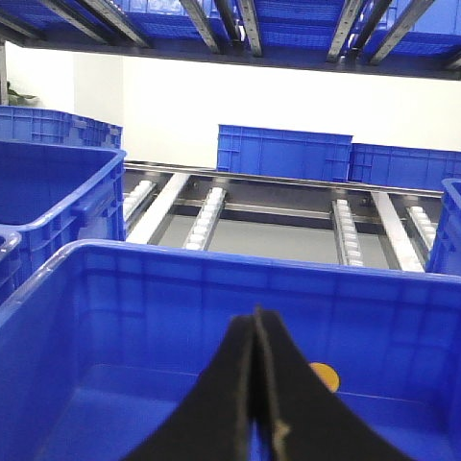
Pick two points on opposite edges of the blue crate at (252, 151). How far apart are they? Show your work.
Actual span ≈ 42.6 cm
Edges: (218, 148), (348, 158)
Apparent span = sqrt((348 - 218)^2 + (158 - 148)^2) = 130 px
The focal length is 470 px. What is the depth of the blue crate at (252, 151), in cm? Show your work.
Depth = focal length * actual span / apparent span = 470 * 42.6 / 130 = 154.0 cm
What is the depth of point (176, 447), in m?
0.064
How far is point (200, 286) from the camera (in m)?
0.504
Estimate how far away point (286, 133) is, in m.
1.537
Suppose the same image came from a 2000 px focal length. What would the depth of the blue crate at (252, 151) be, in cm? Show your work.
Depth = focal length * actual span / apparent span = 2000 * 42.6 / 130 = 655.4 cm
